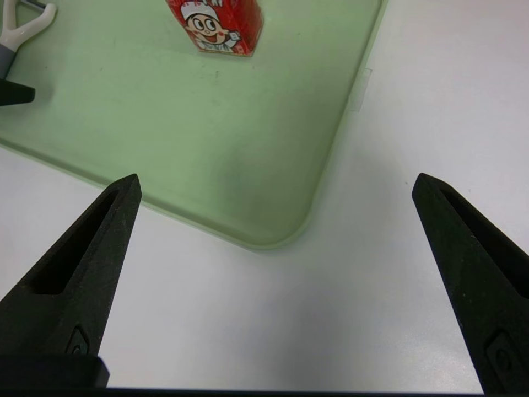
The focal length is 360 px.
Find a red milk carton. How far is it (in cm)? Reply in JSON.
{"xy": [221, 22], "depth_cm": 24.2}
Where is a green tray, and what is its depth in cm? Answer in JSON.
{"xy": [216, 123], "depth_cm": 27.6}
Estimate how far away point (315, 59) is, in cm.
25.8
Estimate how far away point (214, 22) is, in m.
0.244
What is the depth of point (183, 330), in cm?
25.9
